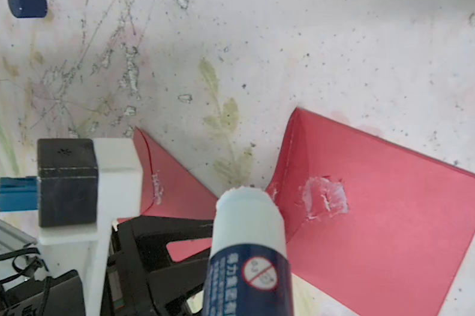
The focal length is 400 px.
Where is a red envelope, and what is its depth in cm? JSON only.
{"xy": [384, 211], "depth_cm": 22.8}
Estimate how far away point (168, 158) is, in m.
0.331
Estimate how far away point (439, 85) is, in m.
0.191
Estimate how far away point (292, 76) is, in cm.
23.8
